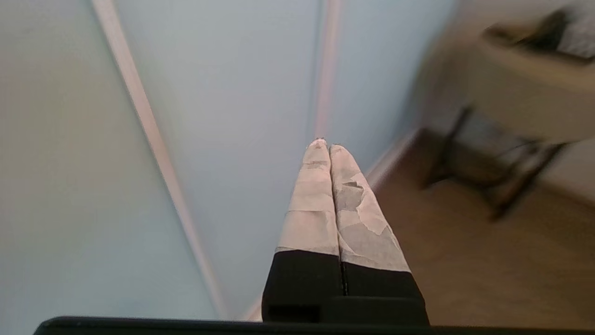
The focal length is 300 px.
distance camera the spot at x=275, y=32
[A] 47cm
[B] 33cm
=> A
